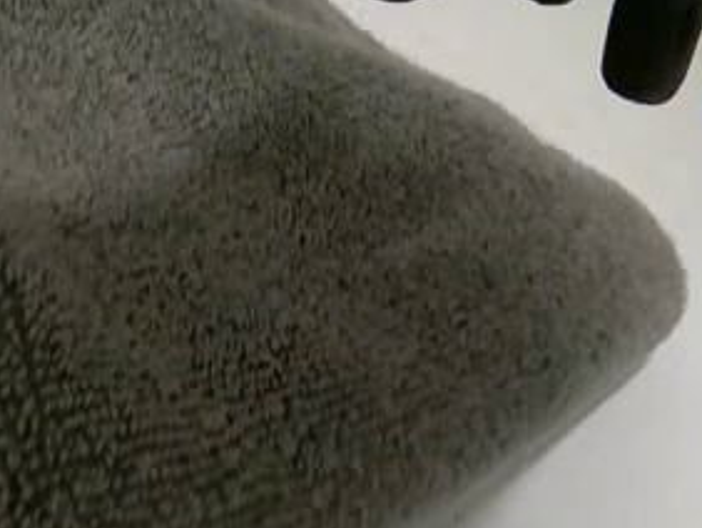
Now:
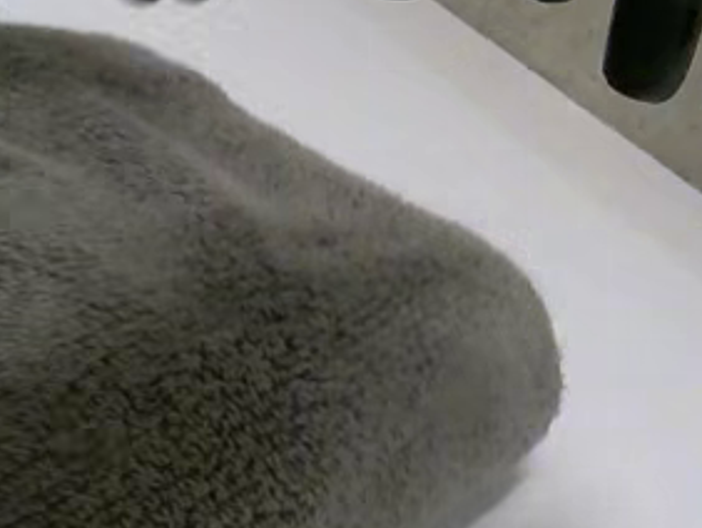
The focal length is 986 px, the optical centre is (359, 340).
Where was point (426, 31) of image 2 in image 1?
out of view
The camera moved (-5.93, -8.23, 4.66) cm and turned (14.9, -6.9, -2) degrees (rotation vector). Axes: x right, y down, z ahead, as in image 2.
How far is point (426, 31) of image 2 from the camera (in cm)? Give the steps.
Match in image 1: out of view, so can't triangulate
Depth ≈ 72.3 cm
